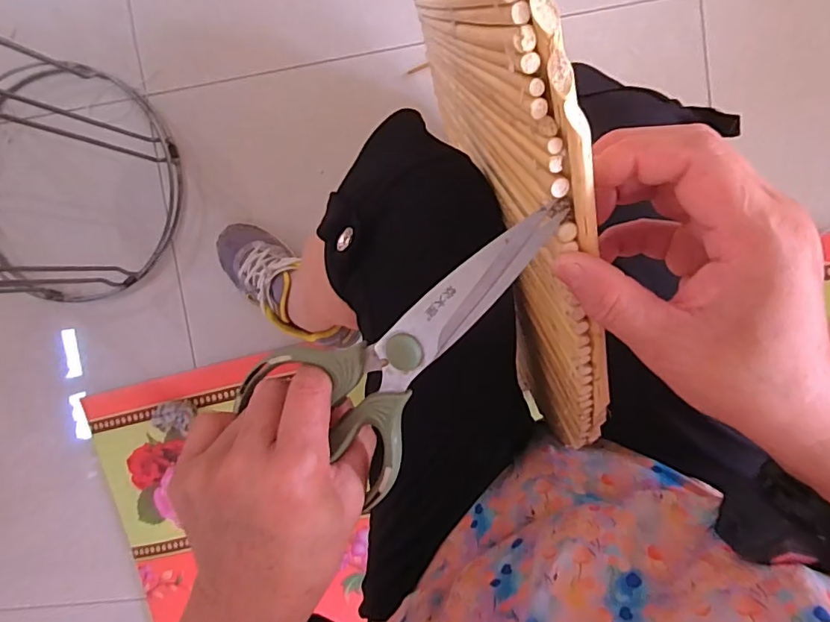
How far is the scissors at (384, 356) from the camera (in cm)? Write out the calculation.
Opposite edges: (236, 411), (569, 205)
Physical size across the view ≈ 18.0 cm
Apparent size = √((569 - 236)² + (411 - 205)²) = 392 px
Focal length ≈ 500 px
Distance = focal length · physical size / apparent size = 500 · 18.0 / 392 = 23.0 cm
